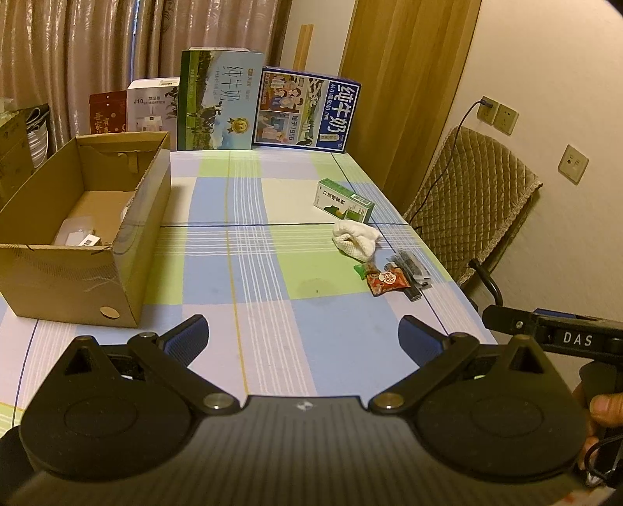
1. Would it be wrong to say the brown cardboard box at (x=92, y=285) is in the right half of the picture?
yes
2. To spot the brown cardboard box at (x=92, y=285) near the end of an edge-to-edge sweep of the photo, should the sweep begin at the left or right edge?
right
